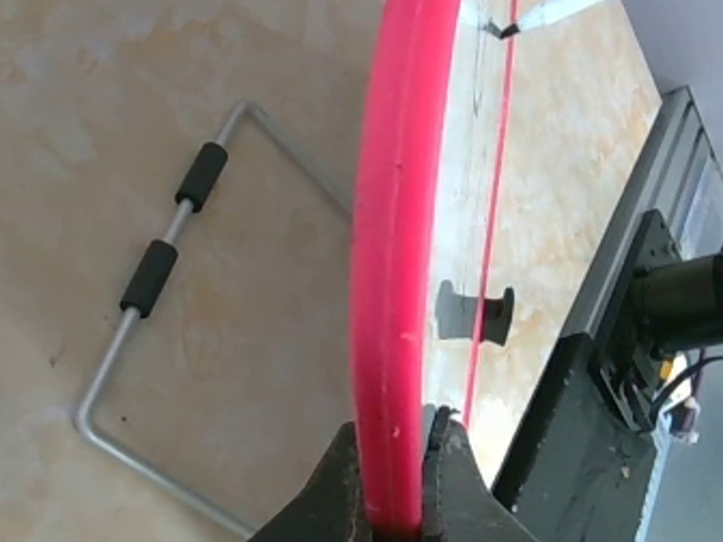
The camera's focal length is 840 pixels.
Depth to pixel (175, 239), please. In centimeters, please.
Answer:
Depth: 29.8 cm.
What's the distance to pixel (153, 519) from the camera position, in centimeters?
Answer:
Its depth is about 26.6 cm.
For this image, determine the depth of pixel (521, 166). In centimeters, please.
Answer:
It's roughly 51.8 cm from the lens.
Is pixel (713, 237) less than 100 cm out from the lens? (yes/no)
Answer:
Yes
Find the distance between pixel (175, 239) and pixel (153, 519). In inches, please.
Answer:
Around 3.8 in.
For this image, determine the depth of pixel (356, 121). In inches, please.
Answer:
15.5 in or so.
